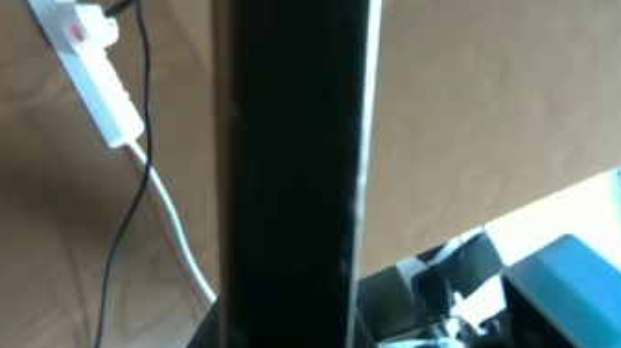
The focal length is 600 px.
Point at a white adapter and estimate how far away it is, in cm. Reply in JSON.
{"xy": [80, 28], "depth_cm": 61.0}
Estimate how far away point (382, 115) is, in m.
0.986
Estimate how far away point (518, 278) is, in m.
0.159
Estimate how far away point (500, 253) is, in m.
3.182
